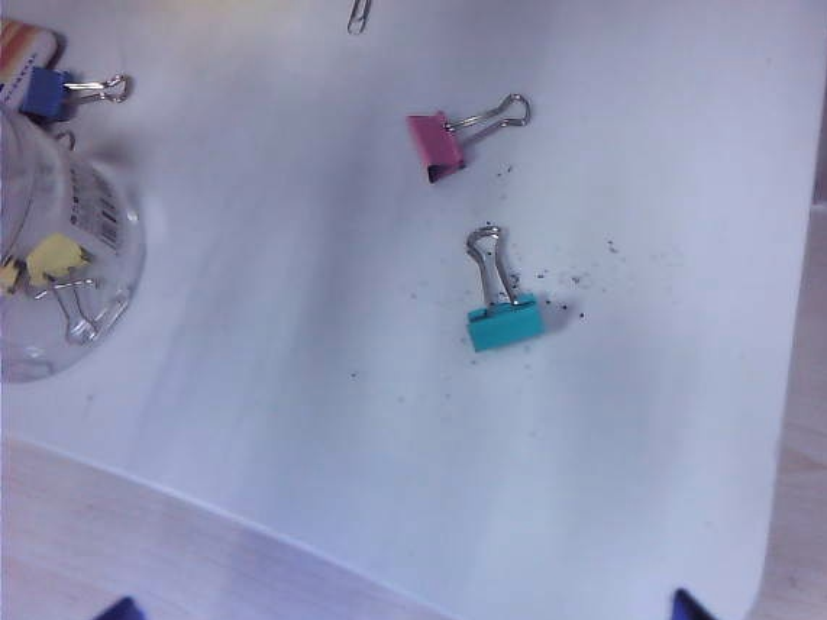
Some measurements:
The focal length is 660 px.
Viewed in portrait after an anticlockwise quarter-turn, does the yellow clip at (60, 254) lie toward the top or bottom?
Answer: Bottom
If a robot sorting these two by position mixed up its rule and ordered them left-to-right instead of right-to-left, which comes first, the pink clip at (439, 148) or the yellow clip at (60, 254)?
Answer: The yellow clip
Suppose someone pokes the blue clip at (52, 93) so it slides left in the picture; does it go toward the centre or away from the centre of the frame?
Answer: Away from the centre
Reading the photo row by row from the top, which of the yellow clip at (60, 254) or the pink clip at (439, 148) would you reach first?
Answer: The pink clip
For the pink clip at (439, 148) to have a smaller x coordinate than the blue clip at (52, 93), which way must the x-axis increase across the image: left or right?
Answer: Left
